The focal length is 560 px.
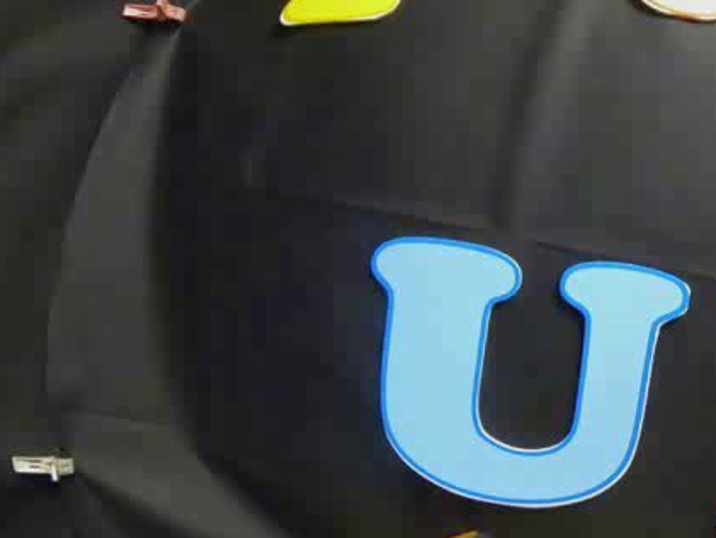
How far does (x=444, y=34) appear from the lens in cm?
56.1

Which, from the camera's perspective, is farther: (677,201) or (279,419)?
(279,419)

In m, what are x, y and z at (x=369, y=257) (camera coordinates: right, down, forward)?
(0.012, -0.012, 0.560)

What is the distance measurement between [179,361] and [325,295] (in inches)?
9.88

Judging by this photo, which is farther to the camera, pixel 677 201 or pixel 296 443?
pixel 296 443

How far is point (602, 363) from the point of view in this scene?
441 mm

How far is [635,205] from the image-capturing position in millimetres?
443

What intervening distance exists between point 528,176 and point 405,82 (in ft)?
0.63

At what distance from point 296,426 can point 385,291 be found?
0.665 ft

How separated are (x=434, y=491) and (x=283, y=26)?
66.1 centimetres

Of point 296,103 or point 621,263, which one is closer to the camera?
point 621,263

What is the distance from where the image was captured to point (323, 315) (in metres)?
0.58

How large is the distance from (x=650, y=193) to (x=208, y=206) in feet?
1.71

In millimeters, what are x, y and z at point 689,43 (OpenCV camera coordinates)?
(306, -274, 436)

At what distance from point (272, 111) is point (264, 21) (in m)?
0.18

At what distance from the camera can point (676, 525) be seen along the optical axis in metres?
0.40

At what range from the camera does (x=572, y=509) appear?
1.469 feet

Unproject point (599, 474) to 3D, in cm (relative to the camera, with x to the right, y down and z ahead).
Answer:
(20.7, 21.9, 43.3)

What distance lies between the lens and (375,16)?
1.997 ft

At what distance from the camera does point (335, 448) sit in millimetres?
570

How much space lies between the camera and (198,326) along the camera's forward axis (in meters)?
0.67
